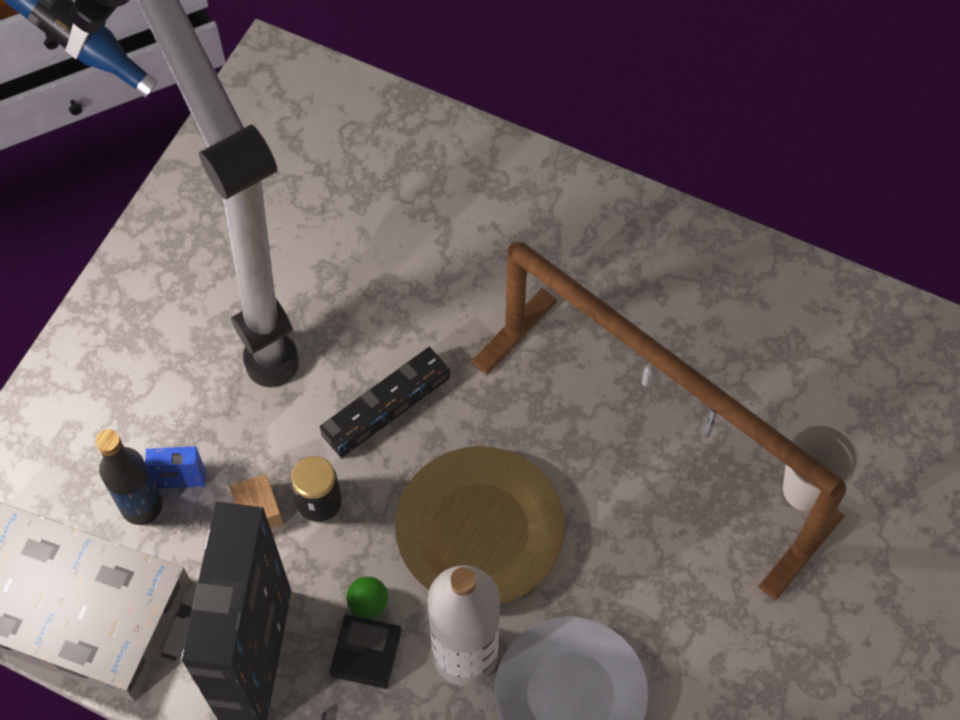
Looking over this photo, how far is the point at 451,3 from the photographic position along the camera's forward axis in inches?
144.35

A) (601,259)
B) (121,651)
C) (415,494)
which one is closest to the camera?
(121,651)

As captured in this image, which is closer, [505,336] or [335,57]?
[505,336]

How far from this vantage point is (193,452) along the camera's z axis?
7.274ft

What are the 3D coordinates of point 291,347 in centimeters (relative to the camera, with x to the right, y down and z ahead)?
(-27.2, -1.8, 234.2)

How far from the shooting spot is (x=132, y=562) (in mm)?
2178

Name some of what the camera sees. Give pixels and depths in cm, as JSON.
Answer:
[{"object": "box", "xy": [238, 614], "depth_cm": 187.2}]

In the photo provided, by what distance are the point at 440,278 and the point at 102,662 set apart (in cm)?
74.4

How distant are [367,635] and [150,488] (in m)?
0.355

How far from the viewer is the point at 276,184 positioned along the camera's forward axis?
2.505 meters

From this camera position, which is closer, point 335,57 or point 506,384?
point 506,384

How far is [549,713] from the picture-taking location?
7.020 ft

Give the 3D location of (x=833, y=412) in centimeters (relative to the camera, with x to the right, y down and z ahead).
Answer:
(50.9, 7.6, 233.5)

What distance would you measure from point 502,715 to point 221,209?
0.892m

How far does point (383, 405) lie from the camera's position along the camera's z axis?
2301 millimetres

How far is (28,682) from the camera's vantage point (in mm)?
2982

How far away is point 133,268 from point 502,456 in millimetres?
636

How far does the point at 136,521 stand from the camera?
2247mm
